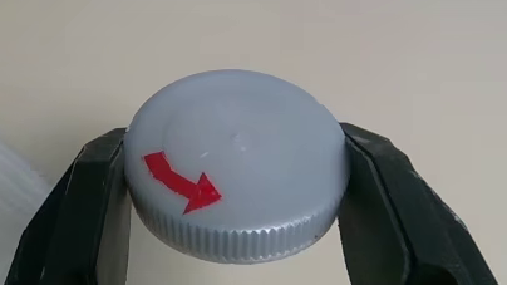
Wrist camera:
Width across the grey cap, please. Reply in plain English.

Probably around 50 millimeters.

